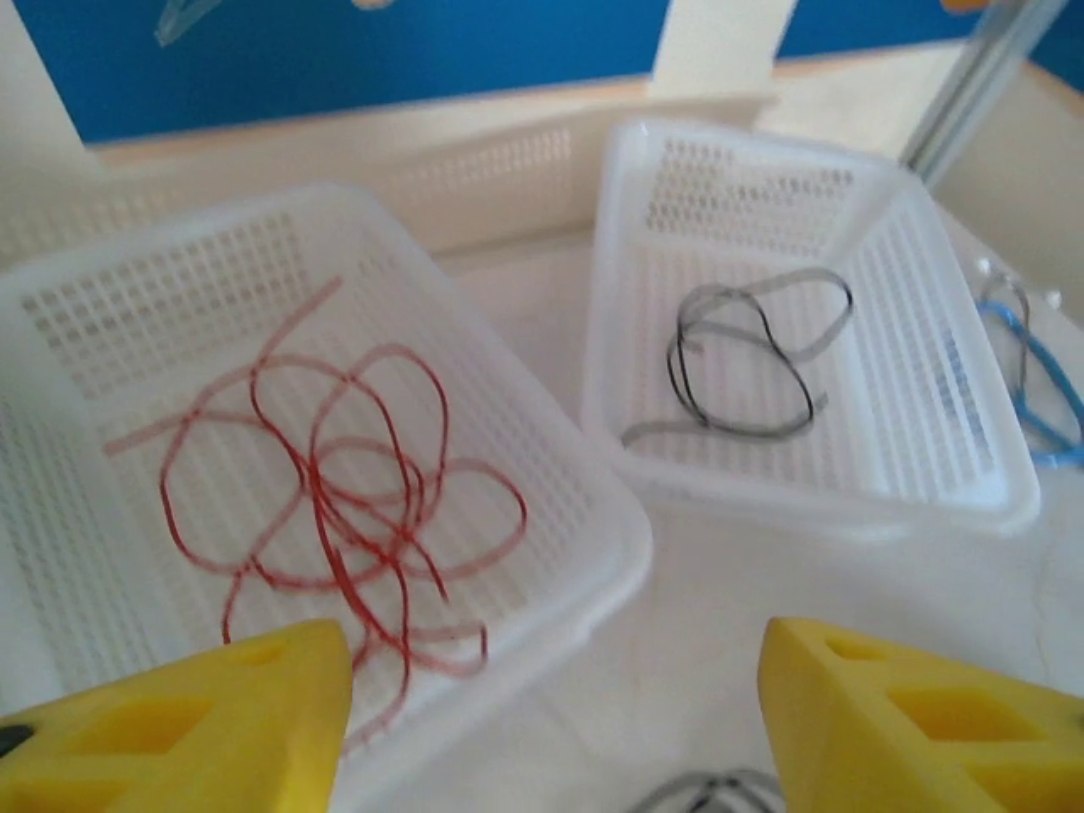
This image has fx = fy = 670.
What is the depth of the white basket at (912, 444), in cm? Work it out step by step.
Real size ≈ 26.3 cm
Edge pixels: (591, 306), (995, 360)
Apparent size = √((995 − 591)² + (360 − 306)²) = 408 px
Depth = focal length × real size ÷ apparent size = 670 × 26.3 ÷ 408 = 43.2 cm
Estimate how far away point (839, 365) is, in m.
0.54
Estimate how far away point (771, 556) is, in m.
0.44
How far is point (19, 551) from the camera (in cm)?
29.2
